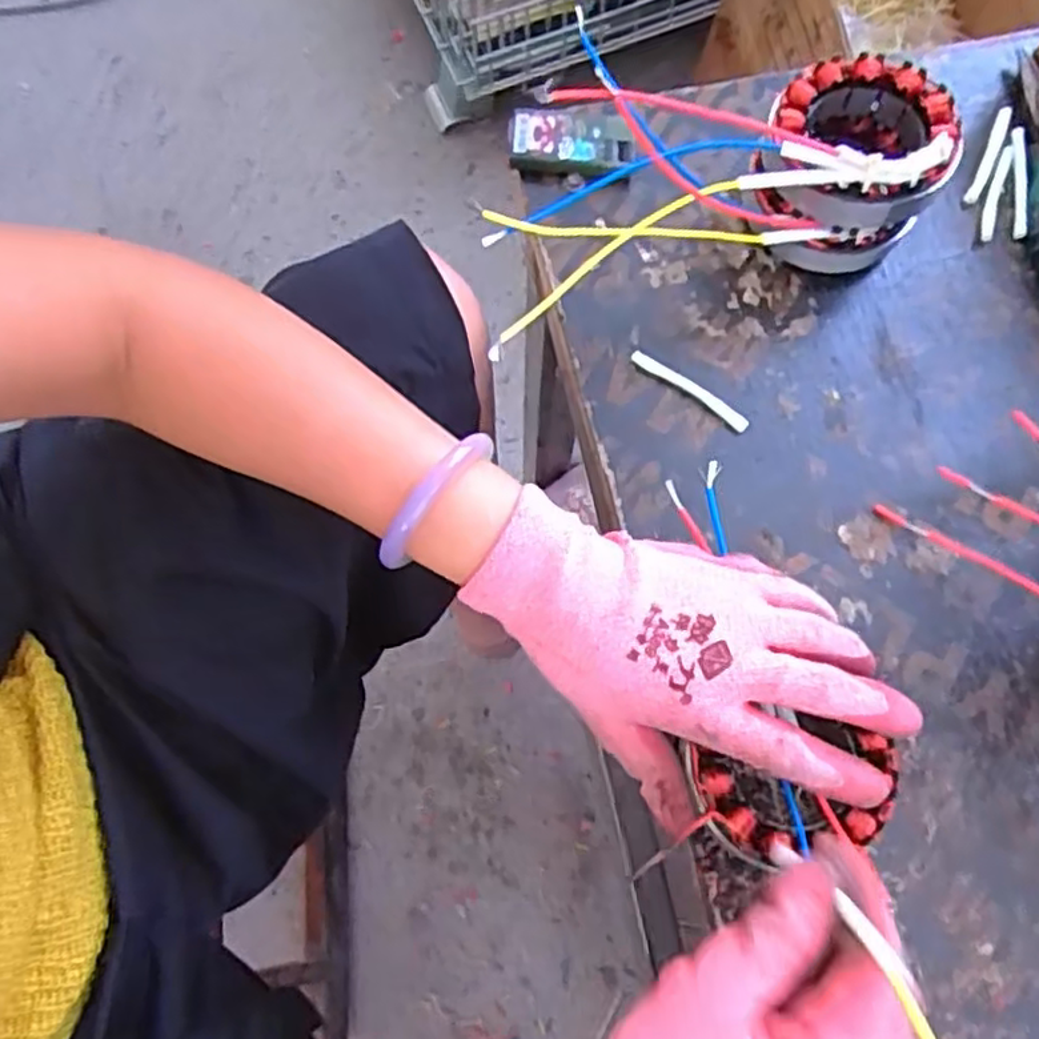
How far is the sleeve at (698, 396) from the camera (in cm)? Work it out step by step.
Endpoints: (632, 353), (747, 428)
Physical size ≈ 6.9 cm
Apparent size = √((747 - 632)² + (428 - 353)²) = 137 px
Focal length ≈ 820 px
Distance = focal length × physical size / apparent size = 820 × 6.9 / 137 = 41.3 cm
